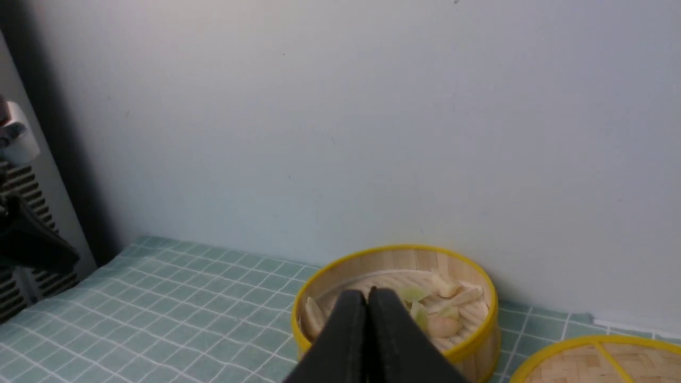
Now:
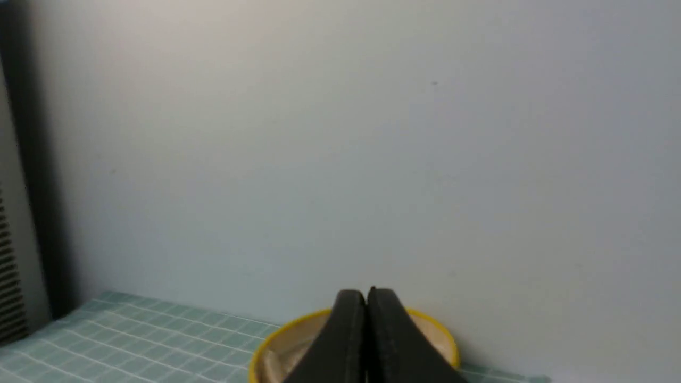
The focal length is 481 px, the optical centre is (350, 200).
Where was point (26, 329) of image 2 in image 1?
[75, 277]
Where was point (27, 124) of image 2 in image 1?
[45, 76]
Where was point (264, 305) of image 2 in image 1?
[298, 247]
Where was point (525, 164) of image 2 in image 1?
[569, 97]
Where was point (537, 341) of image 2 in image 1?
[577, 278]
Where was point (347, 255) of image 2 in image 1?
[378, 198]
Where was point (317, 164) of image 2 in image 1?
[342, 106]
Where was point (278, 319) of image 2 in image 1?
[313, 261]
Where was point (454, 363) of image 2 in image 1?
[492, 304]
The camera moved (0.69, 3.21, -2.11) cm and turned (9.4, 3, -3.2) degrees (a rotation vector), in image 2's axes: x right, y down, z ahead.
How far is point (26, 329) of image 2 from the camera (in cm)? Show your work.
In image 1: (75, 277)
Lens distortion: small
Corrected for the turn = (75, 277) rotated by (-9.4, -3, 3.2) degrees = (22, 347)
Disparity in y = 347 − 329 = 18 px
Pixels from centre = 347 − 200 = 147 px
Depth = (focal length × move down − pixels from centre × move ahead) / disparity = (481 × 3.21 − 147 × (-2.11)) / 18 = (1544.01 − (-310.17)) / 18 = 1854.18 / 18 = 103.0 cm
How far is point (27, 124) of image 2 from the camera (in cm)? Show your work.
In image 1: (45, 76)
Lens distortion: small
Corrected for the turn = (45, 76) rotated by (-9.4, -3, 3.2) degrees = (24, 137)
Disparity in y = 137 − 124 = 13 px
Pixels from centre = 137 − 200 = -63 px
Depth = (focal length × move down − pixels from centre × move ahead) / disparity = (481 × 3.21 − (-63) × (-2.11)) / 13 = (1544.01 − 132.93) / 13 = 1411.08 / 13 = 108.5 cm
